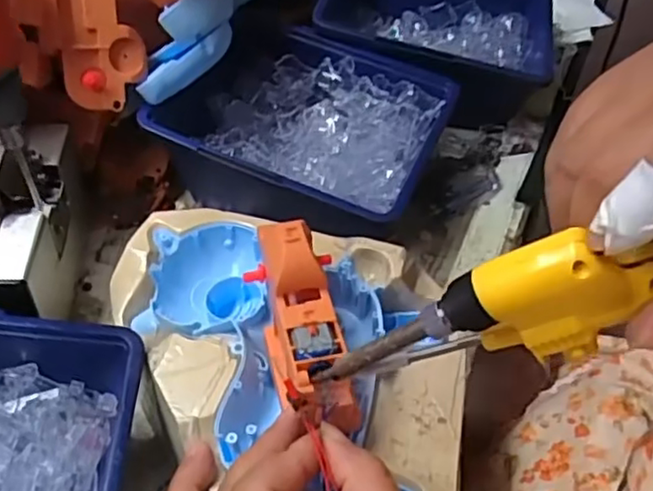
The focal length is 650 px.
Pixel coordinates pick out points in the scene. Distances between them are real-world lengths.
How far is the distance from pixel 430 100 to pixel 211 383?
247 millimetres

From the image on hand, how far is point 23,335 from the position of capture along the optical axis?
0.286 metres

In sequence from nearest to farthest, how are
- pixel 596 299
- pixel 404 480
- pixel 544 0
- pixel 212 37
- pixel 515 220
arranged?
pixel 596 299, pixel 404 480, pixel 212 37, pixel 515 220, pixel 544 0

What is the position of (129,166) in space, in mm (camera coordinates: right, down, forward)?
(-132, -53, 426)

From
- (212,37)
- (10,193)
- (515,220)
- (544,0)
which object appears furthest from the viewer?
(544,0)

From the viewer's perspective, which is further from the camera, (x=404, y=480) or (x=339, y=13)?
(x=339, y=13)

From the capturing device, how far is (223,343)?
11.82 inches

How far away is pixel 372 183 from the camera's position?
1.320ft

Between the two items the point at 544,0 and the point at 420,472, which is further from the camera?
the point at 544,0

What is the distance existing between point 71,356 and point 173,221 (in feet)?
0.320

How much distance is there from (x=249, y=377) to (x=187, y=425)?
0.146 ft

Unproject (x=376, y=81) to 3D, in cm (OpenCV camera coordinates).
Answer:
(3.2, -10.9, 44.4)

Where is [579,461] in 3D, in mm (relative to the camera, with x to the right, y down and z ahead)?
(120, 104, 321)

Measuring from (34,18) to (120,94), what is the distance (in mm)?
60

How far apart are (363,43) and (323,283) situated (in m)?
0.226

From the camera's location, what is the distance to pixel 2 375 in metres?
0.288

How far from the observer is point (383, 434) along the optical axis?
0.950ft

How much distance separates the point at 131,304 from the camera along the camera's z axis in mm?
339

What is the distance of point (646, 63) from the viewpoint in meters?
0.224

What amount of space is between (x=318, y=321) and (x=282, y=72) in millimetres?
242

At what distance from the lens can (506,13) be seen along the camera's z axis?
534mm

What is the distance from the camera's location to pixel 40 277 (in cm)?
37.2
